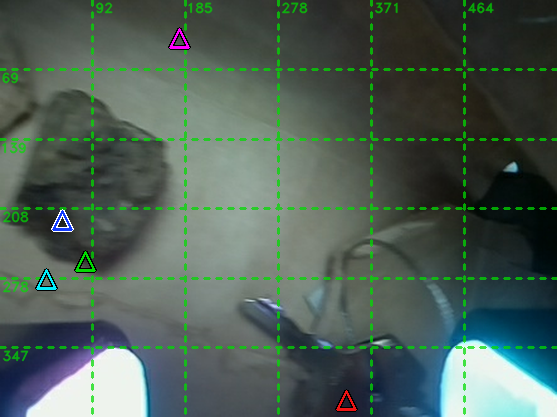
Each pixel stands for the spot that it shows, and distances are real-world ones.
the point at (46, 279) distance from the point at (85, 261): 1.0 cm.
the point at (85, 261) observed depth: 10.2 cm.
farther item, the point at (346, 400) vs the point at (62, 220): The point at (346, 400).
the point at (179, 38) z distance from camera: 11.2 cm.
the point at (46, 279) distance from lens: 9.8 cm.
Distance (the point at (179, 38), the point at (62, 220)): 5.9 cm.
